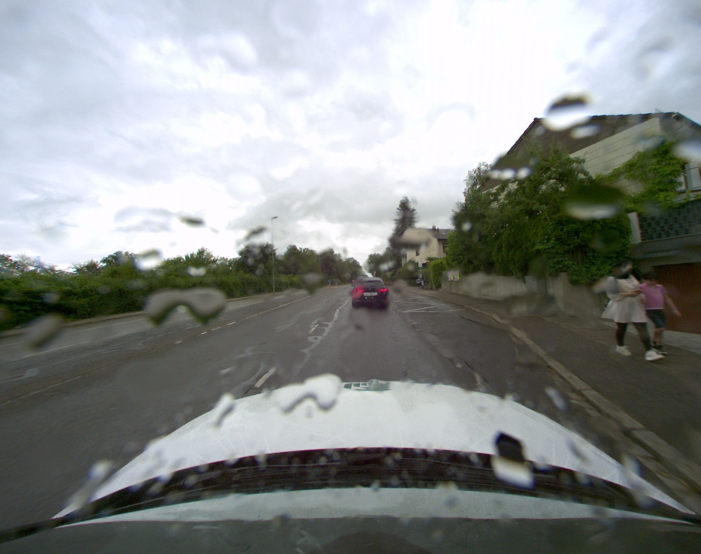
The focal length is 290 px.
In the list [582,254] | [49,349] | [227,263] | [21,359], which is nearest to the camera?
[21,359]

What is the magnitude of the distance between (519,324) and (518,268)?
182 inches

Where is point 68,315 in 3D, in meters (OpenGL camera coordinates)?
(-15.53, -2.08, -16.60)

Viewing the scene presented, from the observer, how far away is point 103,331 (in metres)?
10.9

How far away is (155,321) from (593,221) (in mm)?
17228

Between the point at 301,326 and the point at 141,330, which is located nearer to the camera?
the point at 301,326

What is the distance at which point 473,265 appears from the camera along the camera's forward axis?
54.6ft

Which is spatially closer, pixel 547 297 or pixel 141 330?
pixel 547 297

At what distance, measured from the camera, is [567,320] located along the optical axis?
7452 millimetres

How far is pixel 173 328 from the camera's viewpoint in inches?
395

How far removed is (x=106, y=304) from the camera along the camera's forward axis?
61.0 ft

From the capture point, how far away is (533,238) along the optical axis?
9673mm

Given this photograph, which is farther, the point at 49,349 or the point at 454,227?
the point at 454,227

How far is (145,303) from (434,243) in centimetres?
3690

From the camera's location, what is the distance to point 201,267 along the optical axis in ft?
95.9

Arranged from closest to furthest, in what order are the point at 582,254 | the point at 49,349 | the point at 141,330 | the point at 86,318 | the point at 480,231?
the point at 49,349 < the point at 582,254 < the point at 141,330 < the point at 480,231 < the point at 86,318

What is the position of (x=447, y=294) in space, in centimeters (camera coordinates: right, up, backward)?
(677, -118, -1943)

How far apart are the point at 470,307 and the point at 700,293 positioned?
6711mm

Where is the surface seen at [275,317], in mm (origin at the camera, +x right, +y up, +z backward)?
(-2979, -1594, -11646)

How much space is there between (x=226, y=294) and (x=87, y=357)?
2490 cm

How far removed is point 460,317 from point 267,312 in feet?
28.3

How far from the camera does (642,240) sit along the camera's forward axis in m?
9.03

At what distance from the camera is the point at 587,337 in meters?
5.57
